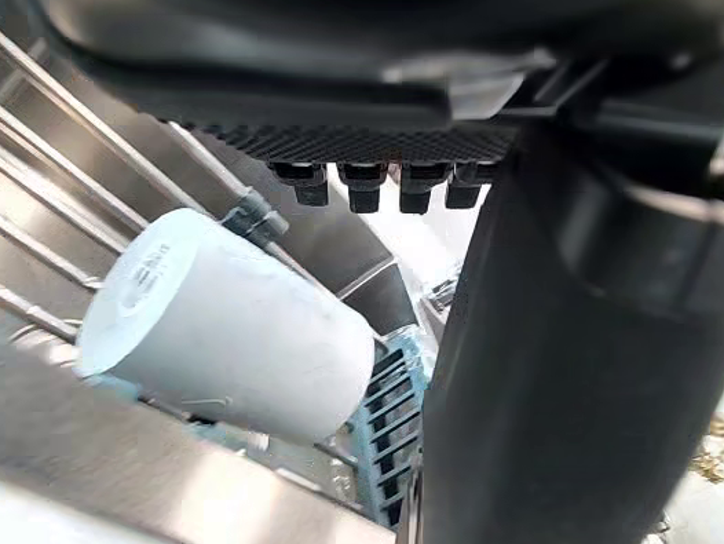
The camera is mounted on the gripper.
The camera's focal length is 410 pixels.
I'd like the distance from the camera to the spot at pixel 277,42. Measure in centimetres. 4.4 centimetres.
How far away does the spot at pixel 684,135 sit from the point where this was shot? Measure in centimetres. 4.3 centimetres.
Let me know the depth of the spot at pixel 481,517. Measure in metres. 0.064 metres.
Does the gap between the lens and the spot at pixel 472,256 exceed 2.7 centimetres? Yes.
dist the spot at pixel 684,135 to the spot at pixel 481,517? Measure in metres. 0.059 metres.
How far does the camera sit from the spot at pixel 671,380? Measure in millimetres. 46 millimetres.
